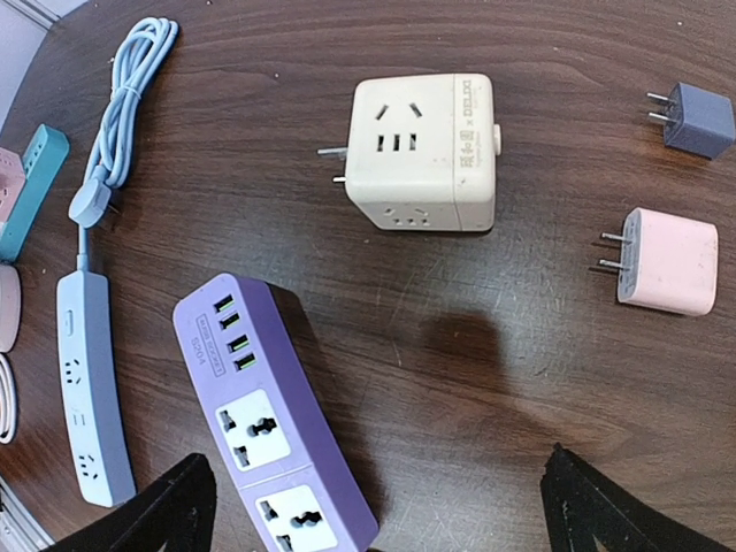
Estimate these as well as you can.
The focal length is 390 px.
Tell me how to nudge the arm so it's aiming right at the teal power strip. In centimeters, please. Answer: Left by 35.0 centimetres, then up by 8.5 centimetres.
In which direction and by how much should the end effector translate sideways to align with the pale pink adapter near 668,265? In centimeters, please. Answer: Right by 12.3 centimetres.
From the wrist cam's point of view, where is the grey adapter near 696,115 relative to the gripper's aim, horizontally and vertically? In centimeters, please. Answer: Right by 15.7 centimetres, then up by 10.4 centimetres.
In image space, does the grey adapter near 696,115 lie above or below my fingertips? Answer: Above.
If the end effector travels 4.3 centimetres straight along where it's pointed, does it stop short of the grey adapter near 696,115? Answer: Yes.
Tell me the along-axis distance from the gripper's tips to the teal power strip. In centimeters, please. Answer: 26.3 centimetres.
